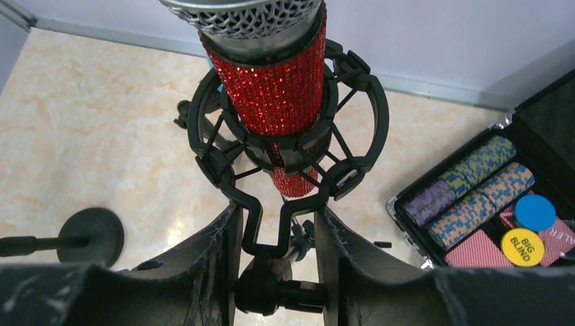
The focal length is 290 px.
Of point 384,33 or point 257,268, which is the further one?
point 384,33

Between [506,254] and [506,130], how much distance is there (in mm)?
173

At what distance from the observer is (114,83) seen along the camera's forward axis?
54.6 cm

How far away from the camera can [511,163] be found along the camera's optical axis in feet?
1.346

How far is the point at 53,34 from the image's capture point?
586 millimetres

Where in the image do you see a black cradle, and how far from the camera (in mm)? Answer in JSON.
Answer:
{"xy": [378, 125], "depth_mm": 138}

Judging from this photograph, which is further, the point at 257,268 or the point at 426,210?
the point at 426,210

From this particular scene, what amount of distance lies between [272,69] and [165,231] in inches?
17.92

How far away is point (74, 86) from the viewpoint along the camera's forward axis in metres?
0.554

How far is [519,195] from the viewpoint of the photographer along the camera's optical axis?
1.360 ft

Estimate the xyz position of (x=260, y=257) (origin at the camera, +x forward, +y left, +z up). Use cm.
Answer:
(12.2, 1.2, -3.9)

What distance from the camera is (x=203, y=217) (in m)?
0.475

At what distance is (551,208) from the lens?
39.9cm

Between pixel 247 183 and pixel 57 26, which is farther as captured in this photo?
pixel 57 26

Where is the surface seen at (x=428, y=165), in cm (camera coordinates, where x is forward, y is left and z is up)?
(45.5, -21.9, -0.1)

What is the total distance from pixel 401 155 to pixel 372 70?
0.160 metres

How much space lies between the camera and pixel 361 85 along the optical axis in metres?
0.148

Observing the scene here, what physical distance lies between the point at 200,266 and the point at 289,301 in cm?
5.6

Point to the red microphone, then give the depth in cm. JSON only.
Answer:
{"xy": [271, 87], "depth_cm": 9.7}
